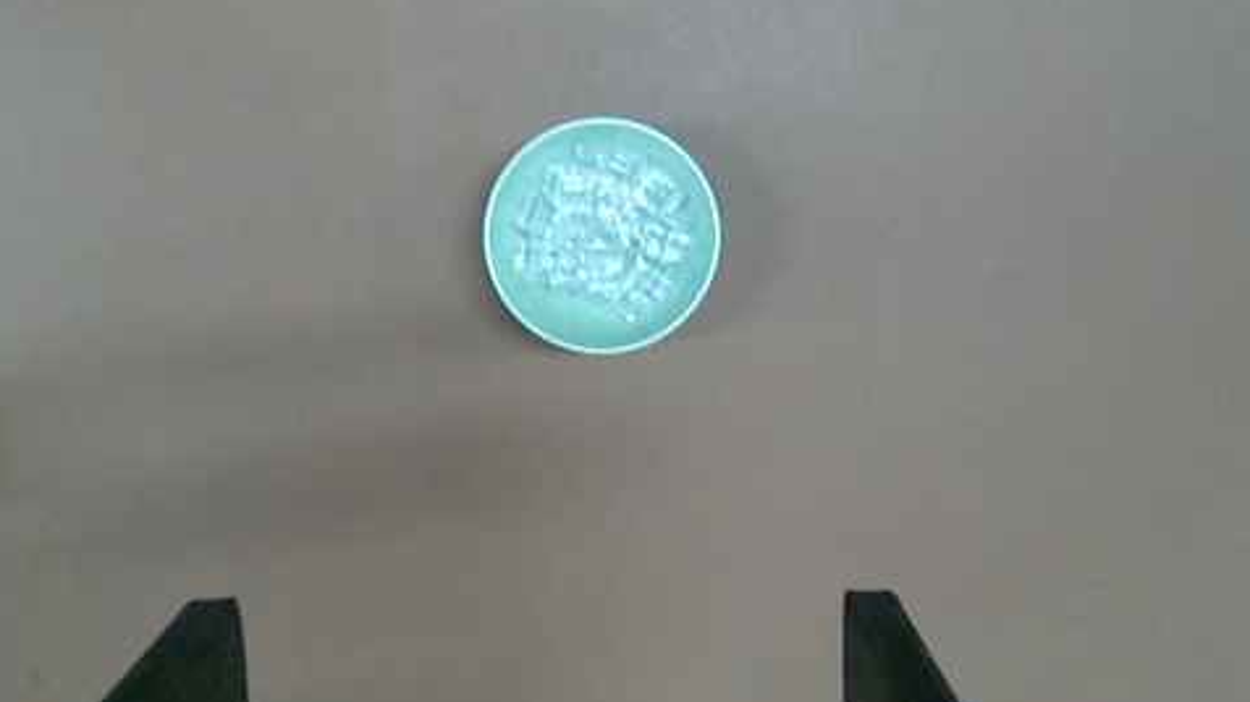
What would you say the width of the ice bowl at 601,237 is?
[A] 0.457 m
[B] 0.307 m
[C] 0.206 m
[D] 0.138 m
Answer:
[D]
